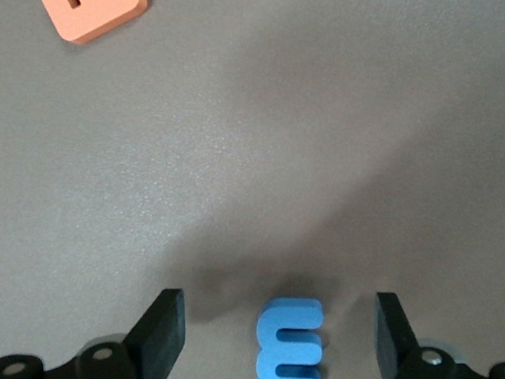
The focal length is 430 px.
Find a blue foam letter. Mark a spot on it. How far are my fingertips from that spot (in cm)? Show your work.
Where the fingertips would meet: pixel (278, 321), depth ≈ 16.4 cm
Blue foam letter: pixel (291, 350), depth ≈ 15.6 cm
Forward = object depth − fingertip depth = 15.6 − 16.4 = -0.8 cm
Right of the fingertips ≈ 0.5 cm
Down from the fingertips ≈ 0.8 cm
Distance = √(forward² + right² + down²) = √((-0.8)² + 0.5² + 0.8²) = 1.2 cm
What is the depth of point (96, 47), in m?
0.15
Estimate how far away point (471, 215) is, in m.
0.16
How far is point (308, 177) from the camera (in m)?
0.16
